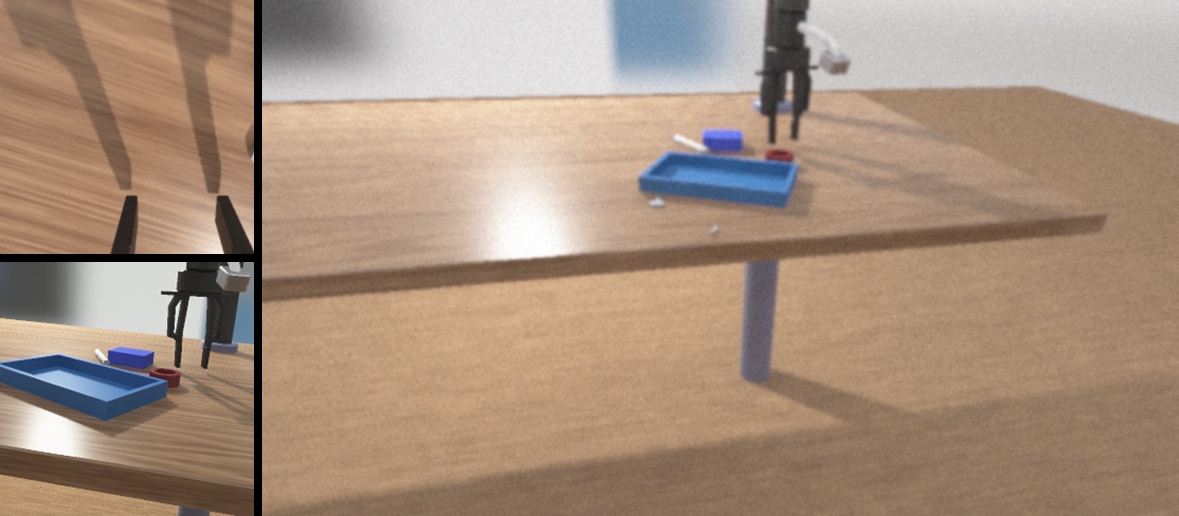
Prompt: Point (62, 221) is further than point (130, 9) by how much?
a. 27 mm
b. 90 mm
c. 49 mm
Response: c

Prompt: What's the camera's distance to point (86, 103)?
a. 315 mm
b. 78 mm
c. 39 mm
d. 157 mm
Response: d

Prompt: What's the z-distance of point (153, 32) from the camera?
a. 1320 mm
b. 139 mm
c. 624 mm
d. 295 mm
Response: b

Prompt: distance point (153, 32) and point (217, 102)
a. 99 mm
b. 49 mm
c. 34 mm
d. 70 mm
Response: b

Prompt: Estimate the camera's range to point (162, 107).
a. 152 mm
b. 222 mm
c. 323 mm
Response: a

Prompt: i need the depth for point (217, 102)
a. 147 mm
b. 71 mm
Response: a

